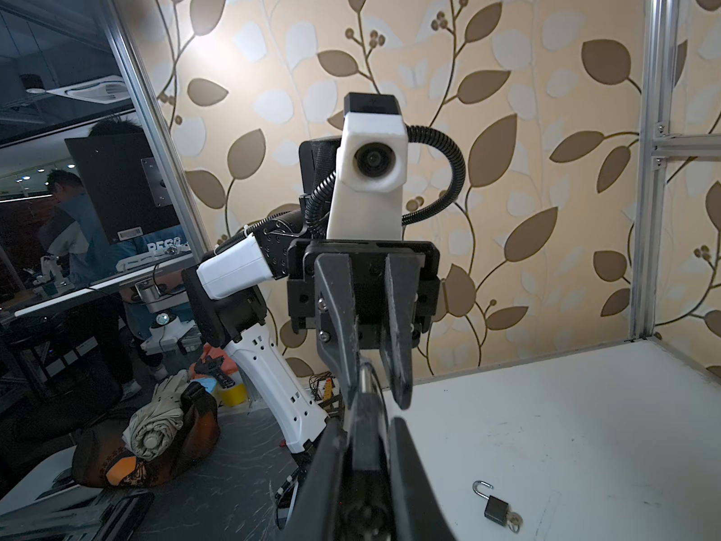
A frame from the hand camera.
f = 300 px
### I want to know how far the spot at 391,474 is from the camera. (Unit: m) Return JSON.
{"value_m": 0.074}

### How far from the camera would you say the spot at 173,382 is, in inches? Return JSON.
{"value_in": 30.6}

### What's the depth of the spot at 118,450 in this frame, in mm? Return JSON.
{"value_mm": 685}

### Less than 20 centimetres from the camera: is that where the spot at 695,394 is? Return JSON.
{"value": false}

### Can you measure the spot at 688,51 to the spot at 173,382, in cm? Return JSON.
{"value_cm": 127.5}

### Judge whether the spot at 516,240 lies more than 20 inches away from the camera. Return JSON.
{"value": true}

